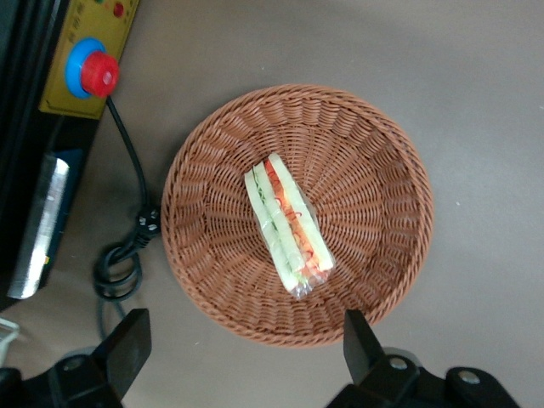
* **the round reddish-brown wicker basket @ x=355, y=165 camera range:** 38 cm
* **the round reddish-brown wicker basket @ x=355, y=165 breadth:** 29 cm
